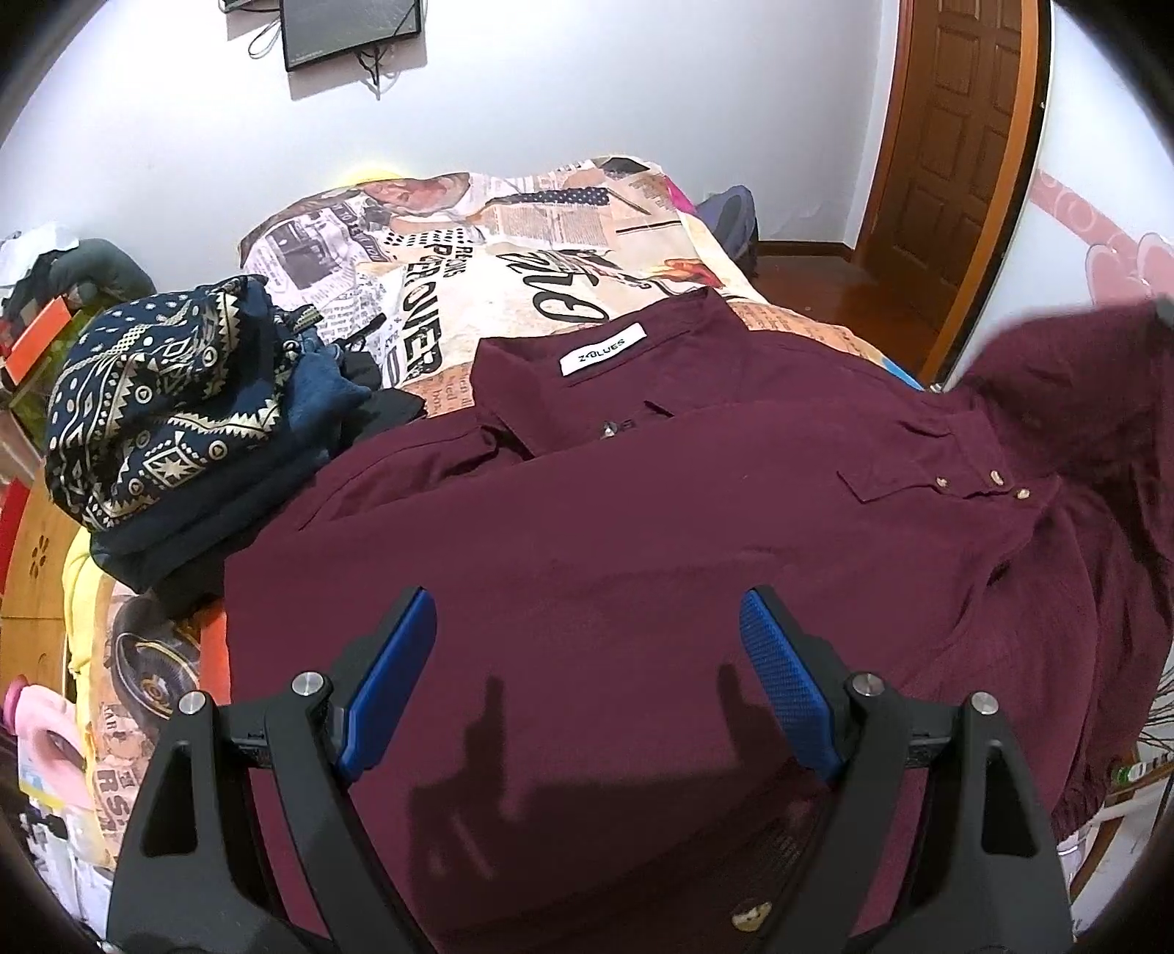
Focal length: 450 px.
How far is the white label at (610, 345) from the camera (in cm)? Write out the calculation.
True span ≈ 6.3 cm
Edge pixels: (561, 368), (644, 331)
Span in pixels = √((644 - 561)² + (368 - 331)²) = 91 px
Distance = focal length · true span / span in pixels = 450 · 6.3 / 91 = 31.2 cm
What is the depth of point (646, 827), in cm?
11.4
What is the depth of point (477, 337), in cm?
34.1
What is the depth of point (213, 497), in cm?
20.3
